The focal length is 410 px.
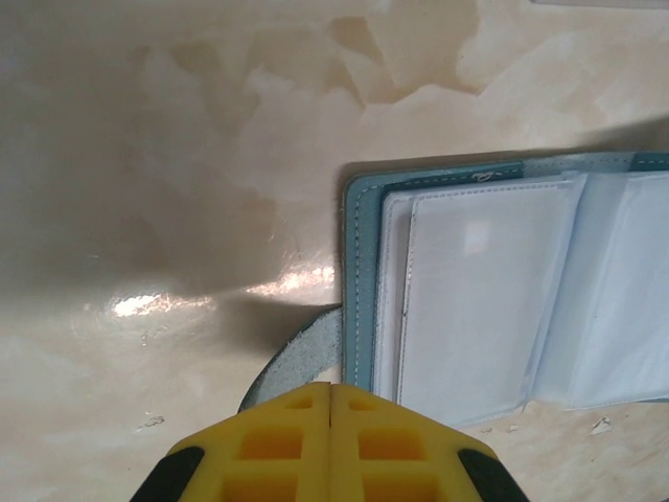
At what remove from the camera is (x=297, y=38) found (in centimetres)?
9.4

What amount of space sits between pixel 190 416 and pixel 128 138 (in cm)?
8.4

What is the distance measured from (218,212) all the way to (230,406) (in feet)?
0.21

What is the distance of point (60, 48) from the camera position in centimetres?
8.1

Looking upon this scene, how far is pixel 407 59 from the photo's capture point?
0.10 metres

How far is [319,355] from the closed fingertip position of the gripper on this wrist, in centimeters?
3.5

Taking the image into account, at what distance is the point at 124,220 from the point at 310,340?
0.202 ft

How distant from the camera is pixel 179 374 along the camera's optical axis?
12.0 centimetres

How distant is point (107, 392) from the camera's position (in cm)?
11.5

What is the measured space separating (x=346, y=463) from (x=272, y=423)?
1.7 cm

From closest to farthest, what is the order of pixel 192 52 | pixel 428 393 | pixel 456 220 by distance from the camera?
1. pixel 192 52
2. pixel 456 220
3. pixel 428 393

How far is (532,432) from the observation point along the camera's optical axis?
0.632 feet

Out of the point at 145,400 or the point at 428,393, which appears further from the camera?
the point at 428,393

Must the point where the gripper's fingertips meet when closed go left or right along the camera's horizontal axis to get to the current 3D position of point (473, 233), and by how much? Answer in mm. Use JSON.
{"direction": "right", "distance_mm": 42}

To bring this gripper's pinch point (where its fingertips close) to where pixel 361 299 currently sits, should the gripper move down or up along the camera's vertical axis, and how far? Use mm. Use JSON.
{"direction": "up", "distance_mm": 21}

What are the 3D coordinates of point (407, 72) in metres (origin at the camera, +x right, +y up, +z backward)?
(0.020, 0.046, -0.105)

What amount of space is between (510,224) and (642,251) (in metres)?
0.05

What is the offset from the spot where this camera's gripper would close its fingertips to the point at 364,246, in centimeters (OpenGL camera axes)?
(0.9, 3.7, -2.2)

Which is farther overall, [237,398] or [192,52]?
[237,398]

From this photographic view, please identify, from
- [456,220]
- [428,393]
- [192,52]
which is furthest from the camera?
[428,393]

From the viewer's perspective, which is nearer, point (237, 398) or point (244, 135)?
point (244, 135)

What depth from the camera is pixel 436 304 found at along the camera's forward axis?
0.13 metres

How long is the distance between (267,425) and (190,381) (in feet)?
0.19

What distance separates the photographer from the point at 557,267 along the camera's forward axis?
139 mm

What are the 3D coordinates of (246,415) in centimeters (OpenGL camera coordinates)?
(-1.5, -3.0, -7.5)

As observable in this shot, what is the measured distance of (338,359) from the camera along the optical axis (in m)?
0.13

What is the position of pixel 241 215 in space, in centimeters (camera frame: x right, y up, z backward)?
(-2.2, 1.0, -10.6)
